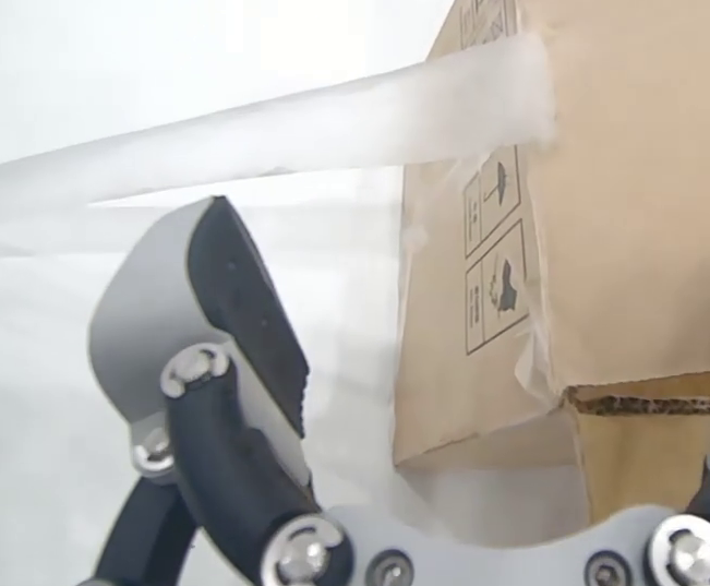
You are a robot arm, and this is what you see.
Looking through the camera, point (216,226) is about 10.6 centimetres away.
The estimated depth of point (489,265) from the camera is 18.1 centimetres.
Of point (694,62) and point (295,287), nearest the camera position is point (694,62).
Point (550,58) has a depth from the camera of 17.0 centimetres.
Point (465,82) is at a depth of 17.4 centimetres.
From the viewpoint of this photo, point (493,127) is 17.1 centimetres away.
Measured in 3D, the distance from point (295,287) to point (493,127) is 16.2 centimetres.
